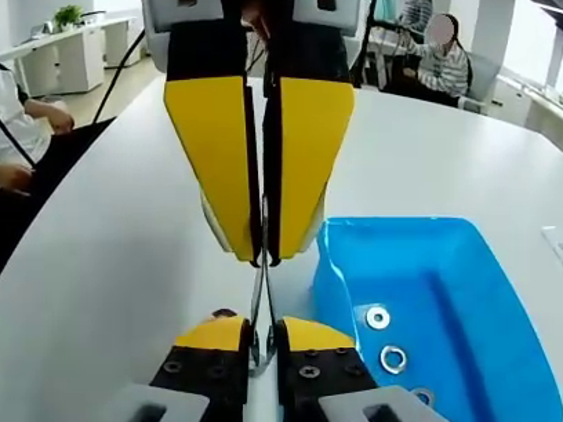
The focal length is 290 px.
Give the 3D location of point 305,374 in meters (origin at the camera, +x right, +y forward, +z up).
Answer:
(0.007, 0.074, -0.047)

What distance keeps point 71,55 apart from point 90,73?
323 mm

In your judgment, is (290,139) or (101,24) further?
(101,24)

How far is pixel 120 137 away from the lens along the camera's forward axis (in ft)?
1.051

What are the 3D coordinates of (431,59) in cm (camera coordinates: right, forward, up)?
(109.8, 169.3, 105.7)

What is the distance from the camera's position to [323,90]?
0.072 metres

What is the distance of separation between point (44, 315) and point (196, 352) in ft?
0.478

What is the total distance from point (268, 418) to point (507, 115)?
3.376m

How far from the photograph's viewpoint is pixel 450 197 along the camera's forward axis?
0.300m

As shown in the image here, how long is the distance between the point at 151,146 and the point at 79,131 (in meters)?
0.577

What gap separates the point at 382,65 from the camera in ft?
6.246

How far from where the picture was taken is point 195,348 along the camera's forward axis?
0.081 m

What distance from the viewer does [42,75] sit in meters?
2.198

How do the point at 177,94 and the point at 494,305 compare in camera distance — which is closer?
the point at 177,94

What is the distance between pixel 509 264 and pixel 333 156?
274 mm

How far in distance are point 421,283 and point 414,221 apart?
2.23 inches

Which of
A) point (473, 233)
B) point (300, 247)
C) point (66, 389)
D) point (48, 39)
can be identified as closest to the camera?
point (300, 247)

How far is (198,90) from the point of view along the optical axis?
0.216 feet

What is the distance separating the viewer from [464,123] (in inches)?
21.16

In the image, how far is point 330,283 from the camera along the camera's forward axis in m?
0.149

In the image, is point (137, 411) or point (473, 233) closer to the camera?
point (137, 411)

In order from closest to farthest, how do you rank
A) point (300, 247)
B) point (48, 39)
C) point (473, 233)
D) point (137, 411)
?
point (137, 411), point (300, 247), point (473, 233), point (48, 39)

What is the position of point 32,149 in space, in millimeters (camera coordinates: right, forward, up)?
(-672, 562, 152)
